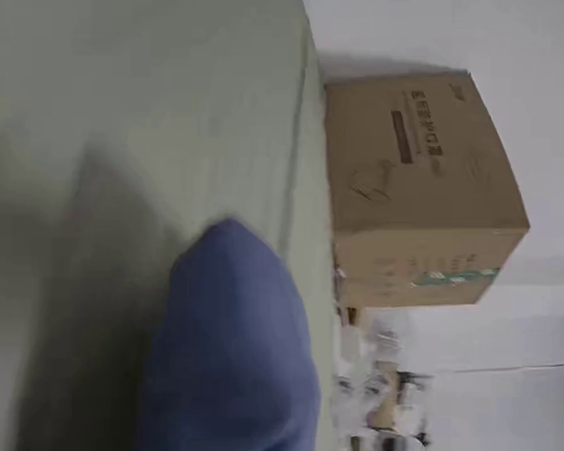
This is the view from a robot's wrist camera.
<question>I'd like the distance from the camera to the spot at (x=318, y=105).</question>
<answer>0.80 meters</answer>
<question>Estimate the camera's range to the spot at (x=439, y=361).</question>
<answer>2.63 meters</answer>
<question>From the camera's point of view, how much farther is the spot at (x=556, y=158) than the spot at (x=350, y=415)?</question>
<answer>0.50 meters</answer>
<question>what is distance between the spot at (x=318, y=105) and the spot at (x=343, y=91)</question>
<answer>0.35 meters</answer>
